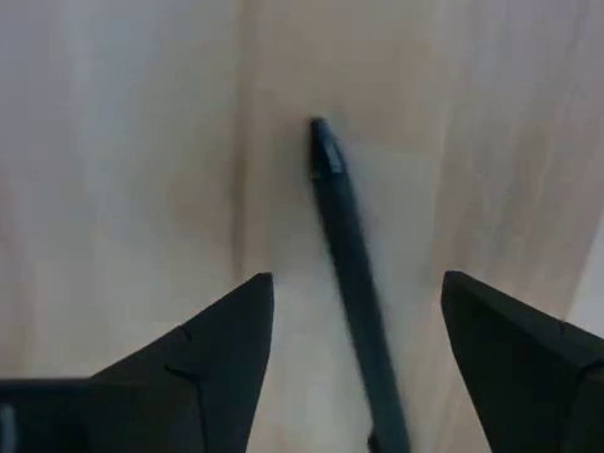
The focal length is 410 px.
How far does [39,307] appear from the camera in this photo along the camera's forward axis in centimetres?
12.8

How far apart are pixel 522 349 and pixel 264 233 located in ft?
0.217

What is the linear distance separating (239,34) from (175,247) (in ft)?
0.188

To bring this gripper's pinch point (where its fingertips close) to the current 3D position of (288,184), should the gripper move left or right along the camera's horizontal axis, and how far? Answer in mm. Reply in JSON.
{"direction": "left", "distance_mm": 22}

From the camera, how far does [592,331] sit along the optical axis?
110 mm

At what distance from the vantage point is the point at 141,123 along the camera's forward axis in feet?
0.334

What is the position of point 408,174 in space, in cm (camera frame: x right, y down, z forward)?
(2.6, -1.3, 9.9)

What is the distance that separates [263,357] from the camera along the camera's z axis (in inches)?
3.66

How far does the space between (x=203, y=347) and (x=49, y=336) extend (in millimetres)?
92

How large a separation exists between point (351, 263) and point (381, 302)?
0.015 m

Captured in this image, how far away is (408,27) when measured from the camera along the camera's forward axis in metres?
0.087

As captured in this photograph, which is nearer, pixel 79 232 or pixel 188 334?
pixel 188 334

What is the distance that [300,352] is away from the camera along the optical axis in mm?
124

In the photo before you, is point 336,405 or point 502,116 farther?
point 336,405

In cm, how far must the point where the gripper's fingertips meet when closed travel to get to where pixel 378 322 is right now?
1.3

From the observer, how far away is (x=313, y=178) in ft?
0.335

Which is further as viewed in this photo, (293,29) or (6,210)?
(6,210)

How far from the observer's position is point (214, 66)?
0.309ft

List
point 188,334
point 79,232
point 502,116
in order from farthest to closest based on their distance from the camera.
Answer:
point 79,232 > point 502,116 > point 188,334

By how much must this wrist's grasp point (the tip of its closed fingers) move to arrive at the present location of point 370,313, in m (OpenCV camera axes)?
(0.001, 0.006, 0.007)

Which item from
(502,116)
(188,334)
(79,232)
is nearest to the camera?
(188,334)

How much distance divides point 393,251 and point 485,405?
0.042 m

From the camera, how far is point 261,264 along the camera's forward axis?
0.113 meters

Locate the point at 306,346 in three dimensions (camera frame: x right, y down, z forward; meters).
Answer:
(0.002, 0.036, 0.122)

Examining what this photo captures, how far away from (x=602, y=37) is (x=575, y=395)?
0.076m

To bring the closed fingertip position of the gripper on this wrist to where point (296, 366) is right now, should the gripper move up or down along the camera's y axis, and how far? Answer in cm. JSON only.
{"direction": "down", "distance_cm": 2.4}

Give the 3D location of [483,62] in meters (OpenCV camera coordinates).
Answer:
(0.041, -0.037, 0.088)
